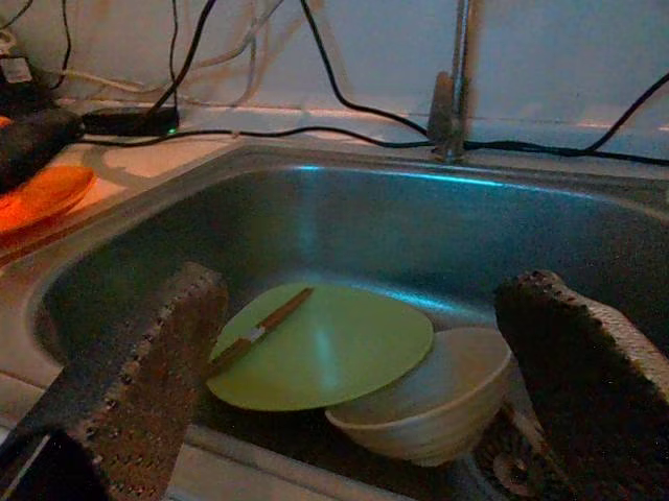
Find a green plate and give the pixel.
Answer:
(335, 346)

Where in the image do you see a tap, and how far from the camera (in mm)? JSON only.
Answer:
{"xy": [452, 78], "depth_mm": 415}

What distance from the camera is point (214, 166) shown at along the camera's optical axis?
489 millimetres

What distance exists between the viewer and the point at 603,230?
382 mm

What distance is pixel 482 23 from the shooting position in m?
0.444

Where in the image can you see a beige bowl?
(439, 401)

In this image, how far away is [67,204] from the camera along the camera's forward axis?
0.364 m

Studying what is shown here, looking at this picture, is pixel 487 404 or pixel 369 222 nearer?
pixel 487 404

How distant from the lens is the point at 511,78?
462 millimetres

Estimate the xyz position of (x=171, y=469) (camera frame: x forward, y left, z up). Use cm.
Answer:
(7.5, 2.9, -4.0)

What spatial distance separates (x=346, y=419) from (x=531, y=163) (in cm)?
33.1

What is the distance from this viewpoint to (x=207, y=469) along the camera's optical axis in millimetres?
158

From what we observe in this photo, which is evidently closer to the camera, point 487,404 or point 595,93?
point 487,404

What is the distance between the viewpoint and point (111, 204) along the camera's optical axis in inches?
15.62

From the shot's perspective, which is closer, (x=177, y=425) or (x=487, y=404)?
(x=177, y=425)

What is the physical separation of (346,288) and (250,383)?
17.2 cm

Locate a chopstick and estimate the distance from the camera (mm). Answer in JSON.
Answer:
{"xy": [262, 325], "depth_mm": 460}

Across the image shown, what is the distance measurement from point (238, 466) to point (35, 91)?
2.527 feet

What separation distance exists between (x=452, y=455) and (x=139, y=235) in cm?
31.2

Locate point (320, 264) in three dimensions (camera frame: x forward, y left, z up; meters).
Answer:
(0.524, 0.018, -0.023)

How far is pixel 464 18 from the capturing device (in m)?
0.405
